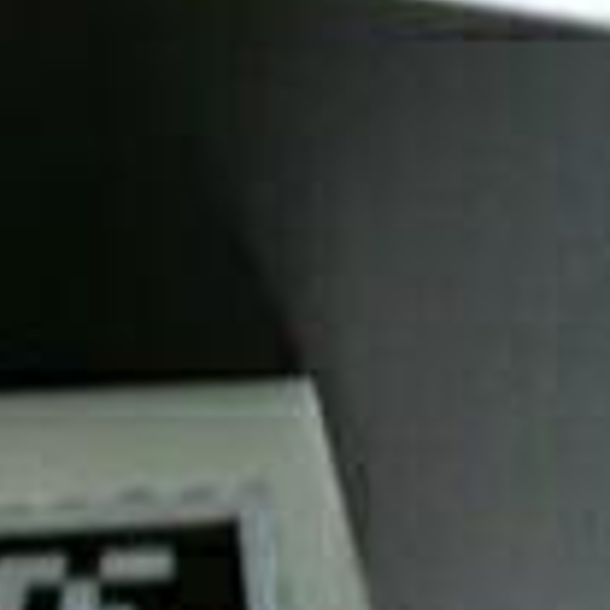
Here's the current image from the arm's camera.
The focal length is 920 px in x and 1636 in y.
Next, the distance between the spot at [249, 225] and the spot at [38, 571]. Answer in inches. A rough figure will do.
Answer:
1
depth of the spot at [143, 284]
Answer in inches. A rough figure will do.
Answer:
3
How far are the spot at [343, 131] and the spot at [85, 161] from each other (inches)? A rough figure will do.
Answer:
1
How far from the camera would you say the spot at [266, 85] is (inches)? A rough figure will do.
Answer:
3
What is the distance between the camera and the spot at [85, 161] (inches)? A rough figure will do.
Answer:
3
